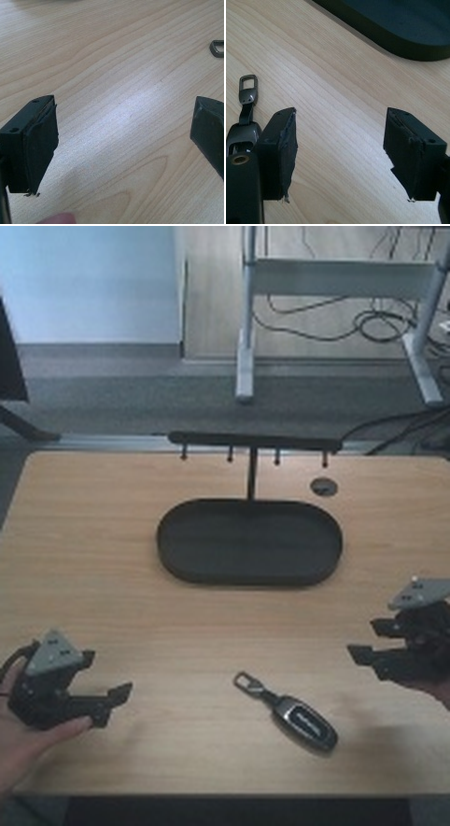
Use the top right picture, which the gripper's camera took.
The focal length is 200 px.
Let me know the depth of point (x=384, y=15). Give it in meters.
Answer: Close to 0.293 meters.
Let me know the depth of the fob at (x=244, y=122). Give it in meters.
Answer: Close to 0.205 meters.
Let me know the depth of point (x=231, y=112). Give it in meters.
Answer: Close to 0.227 meters.
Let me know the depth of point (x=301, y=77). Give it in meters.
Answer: Close to 0.248 meters.
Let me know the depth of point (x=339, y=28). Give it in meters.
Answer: Close to 0.282 meters.
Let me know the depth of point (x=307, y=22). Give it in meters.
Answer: Close to 0.286 meters.
